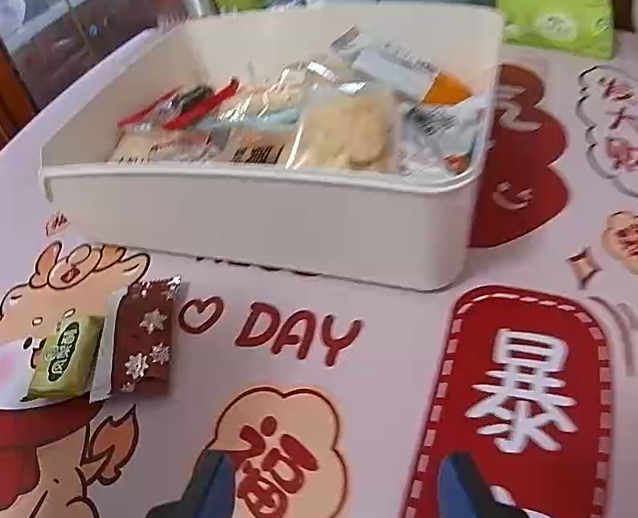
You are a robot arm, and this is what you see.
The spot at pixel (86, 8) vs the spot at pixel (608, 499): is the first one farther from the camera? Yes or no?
yes
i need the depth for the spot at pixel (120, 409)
That's 26.0 cm.
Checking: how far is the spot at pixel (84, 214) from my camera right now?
It's about 32.9 cm away.
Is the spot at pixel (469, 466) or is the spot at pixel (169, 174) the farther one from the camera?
The spot at pixel (169, 174), I'd say.
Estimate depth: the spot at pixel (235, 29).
That's 43.7 cm.
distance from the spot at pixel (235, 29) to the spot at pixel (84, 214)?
roughly 23.5 cm
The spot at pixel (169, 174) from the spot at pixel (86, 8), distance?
Straight line: 159.6 cm.
